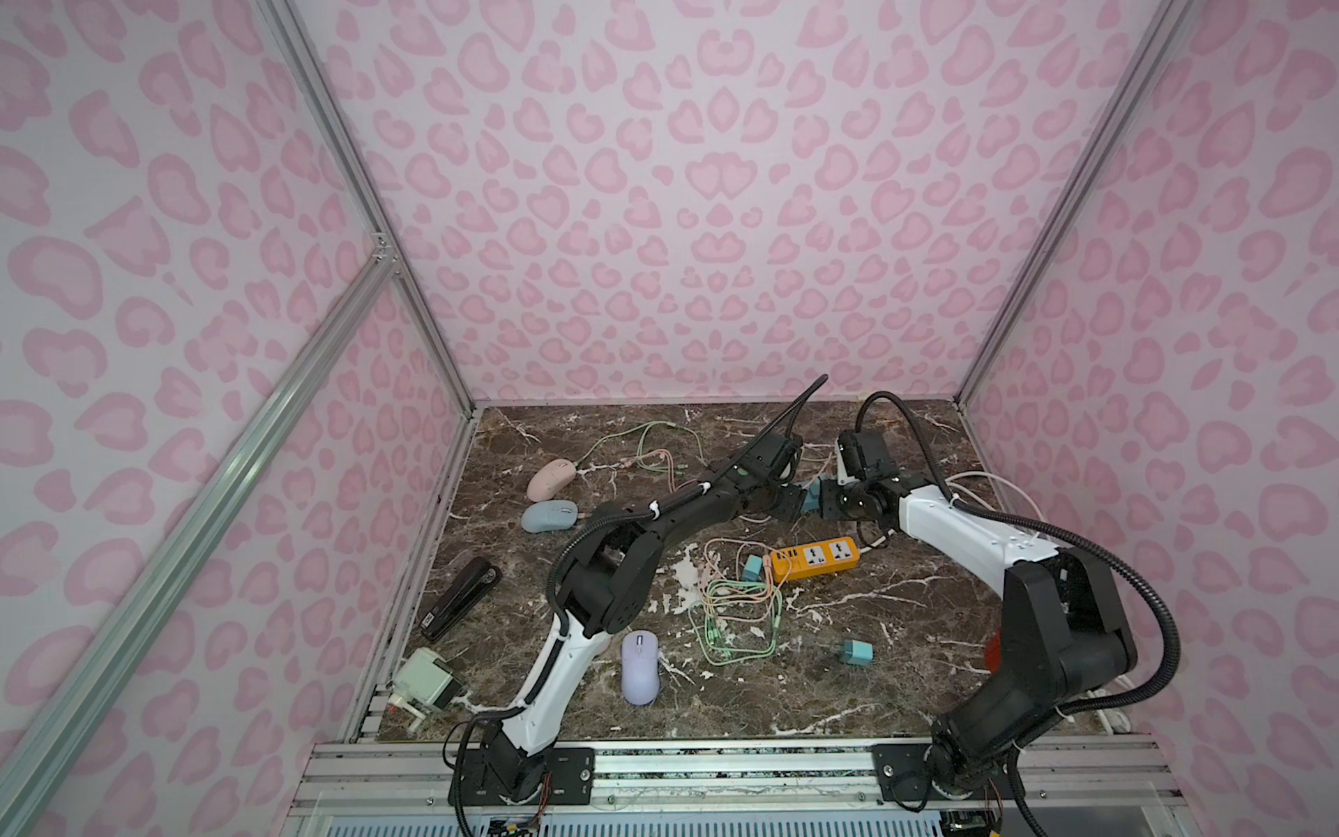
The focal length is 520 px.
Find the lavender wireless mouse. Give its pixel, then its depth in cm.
(640, 648), 84.3 cm
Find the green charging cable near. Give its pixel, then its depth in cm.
(697, 619), 90.2 cm
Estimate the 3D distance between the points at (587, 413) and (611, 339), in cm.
19.2
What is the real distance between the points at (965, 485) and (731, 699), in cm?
64.5
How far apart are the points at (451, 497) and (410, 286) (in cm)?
42.7
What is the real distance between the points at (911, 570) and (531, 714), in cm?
69.3
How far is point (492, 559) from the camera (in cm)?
98.2
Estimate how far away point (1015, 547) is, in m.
0.517
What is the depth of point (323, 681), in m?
0.804
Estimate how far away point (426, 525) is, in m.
1.089
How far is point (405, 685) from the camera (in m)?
0.789
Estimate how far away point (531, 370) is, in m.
1.217
